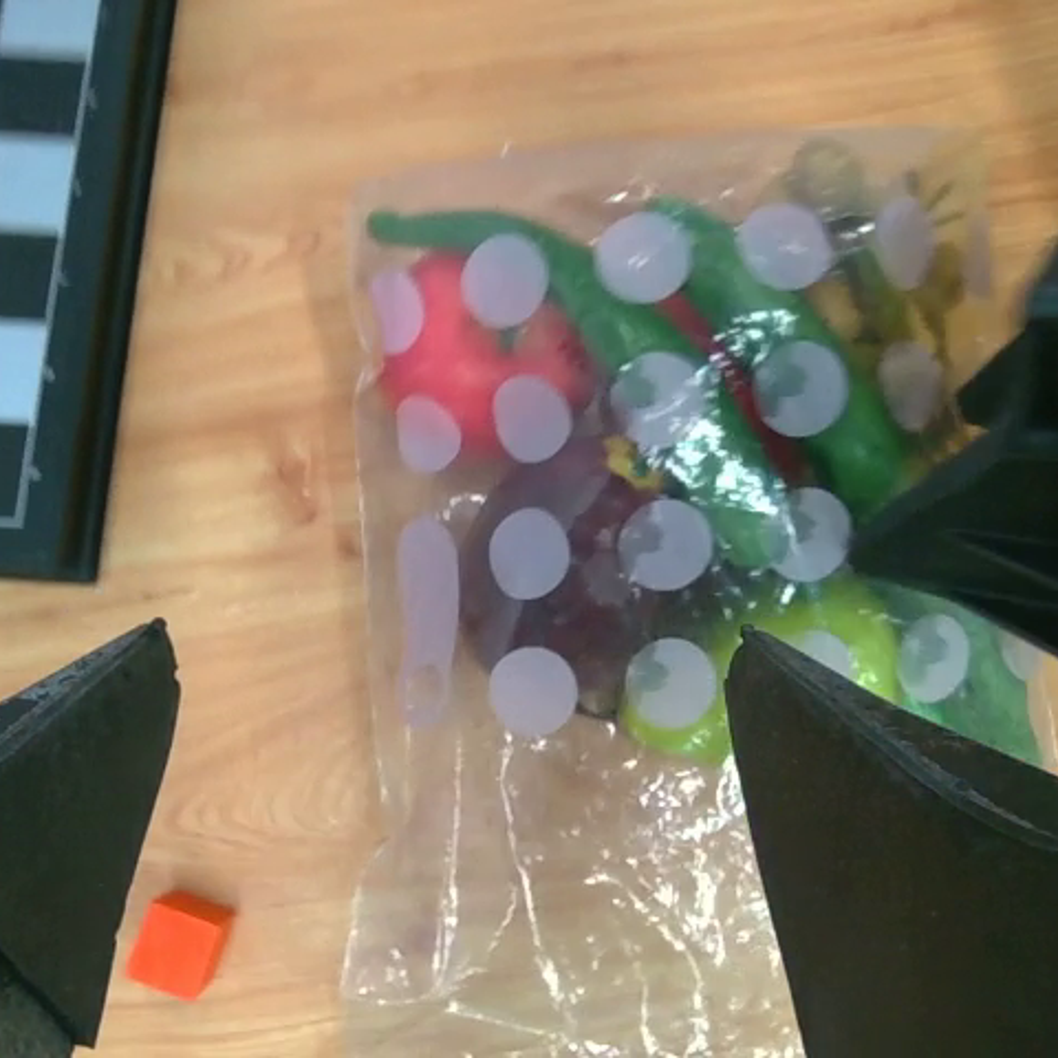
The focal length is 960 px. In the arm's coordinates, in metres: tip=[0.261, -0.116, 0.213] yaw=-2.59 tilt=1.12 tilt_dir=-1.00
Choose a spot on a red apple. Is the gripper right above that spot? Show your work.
Red apple: at (466, 358)
Spot straight below the gripper: (466, 706)
Offset right in the image ≈ -0.001 m
Offset up in the image ≈ 0.100 m
Image right, in the arm's axes = (cos(yaw), sin(yaw)) = (cos(-2.59), sin(-2.59)) = (-0.852, -0.524)
Image up, in the arm's axes = (-sin(yaw), cos(yaw)) = (0.524, -0.852)
Move = offset right * image right + offset up * image up = -0.001 * (-0.852, -0.524) + 0.100 * (0.524, -0.852) = (0.053, -0.085) m
New position = tip + move = (0.261, -0.116) + (0.053, -0.085) = (0.314, -0.201) m
Distance to move = sqrt(0.053^2 + (-0.085)^2) = 0.100 m
Lined up (within 0.02 m)? 0.100 >= 0.02, so no
